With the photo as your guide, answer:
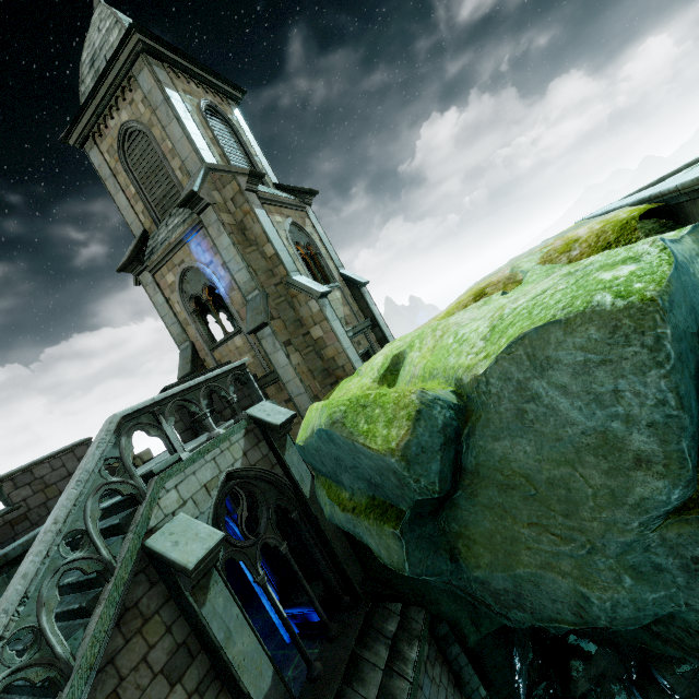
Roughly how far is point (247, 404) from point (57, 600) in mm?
7686

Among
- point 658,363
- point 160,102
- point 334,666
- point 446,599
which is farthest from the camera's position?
point 160,102

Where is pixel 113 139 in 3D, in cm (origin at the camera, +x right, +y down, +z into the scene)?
(-940, -836, 1390)

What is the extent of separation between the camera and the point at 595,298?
3.16m

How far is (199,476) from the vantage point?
6.70 m

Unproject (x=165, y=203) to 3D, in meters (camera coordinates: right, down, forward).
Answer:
(-7.29, -5.78, 13.85)

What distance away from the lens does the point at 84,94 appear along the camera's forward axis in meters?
14.6

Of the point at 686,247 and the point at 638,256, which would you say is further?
the point at 686,247

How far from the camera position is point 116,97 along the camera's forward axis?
13234mm

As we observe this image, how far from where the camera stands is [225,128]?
15039mm

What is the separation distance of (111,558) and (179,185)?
12479 millimetres

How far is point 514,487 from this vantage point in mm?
3816

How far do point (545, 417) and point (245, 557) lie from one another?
20.9ft

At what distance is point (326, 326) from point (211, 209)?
5.59m

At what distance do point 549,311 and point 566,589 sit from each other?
9.06 feet

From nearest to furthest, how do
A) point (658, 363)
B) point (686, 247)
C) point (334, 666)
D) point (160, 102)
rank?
point (658, 363), point (686, 247), point (334, 666), point (160, 102)

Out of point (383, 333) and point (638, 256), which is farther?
point (383, 333)

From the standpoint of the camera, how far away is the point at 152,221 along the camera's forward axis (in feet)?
46.5

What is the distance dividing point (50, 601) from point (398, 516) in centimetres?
463

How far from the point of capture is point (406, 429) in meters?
3.86

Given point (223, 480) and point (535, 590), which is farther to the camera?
point (223, 480)

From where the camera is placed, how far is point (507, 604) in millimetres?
4137

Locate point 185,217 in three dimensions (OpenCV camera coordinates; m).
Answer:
(-5.89, -4.71, 12.52)
